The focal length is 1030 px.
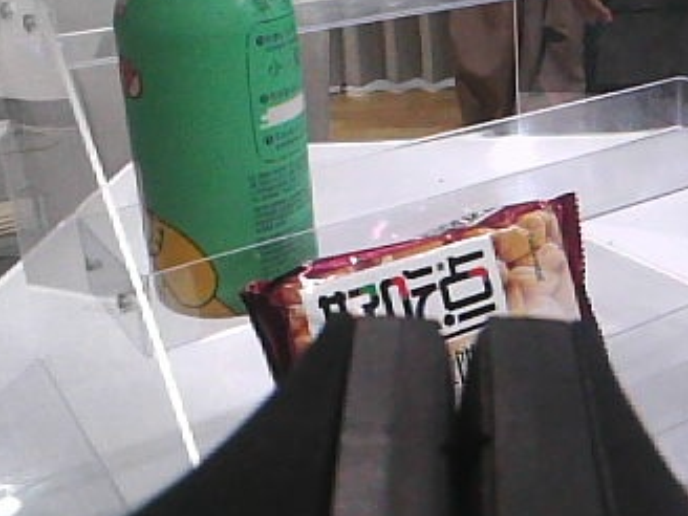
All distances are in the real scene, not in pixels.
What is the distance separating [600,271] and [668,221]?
0.319ft

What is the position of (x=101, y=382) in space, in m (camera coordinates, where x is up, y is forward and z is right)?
(-0.065, 0.581, -0.128)

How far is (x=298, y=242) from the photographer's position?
1.299ft

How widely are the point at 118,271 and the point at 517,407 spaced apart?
1.009 ft

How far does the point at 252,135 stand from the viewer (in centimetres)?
37.7

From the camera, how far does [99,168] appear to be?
0.38 m

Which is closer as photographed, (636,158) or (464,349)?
(464,349)

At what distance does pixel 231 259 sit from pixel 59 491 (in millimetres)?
168

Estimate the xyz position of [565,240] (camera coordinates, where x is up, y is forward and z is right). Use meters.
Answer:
(0.007, 0.409, 0.089)

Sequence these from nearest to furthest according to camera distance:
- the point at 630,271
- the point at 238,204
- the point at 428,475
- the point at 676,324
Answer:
1. the point at 428,475
2. the point at 238,204
3. the point at 676,324
4. the point at 630,271

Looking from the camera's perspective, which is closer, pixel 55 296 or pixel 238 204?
pixel 238 204

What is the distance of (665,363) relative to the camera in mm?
533

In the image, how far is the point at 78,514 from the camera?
1.553ft

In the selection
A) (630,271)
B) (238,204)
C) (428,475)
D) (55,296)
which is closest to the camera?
(428,475)

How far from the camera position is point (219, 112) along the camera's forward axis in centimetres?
37.1

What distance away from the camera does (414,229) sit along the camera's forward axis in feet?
1.33

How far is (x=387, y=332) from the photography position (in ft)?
0.37

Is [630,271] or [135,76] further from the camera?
[630,271]

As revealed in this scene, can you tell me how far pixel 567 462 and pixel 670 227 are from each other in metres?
0.65

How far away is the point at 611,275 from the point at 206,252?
1.089 ft

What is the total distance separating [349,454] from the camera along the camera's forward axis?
0.292 feet

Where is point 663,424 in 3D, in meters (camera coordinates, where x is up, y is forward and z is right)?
(-0.079, 0.480, 0.150)

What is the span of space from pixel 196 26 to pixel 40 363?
0.31 m
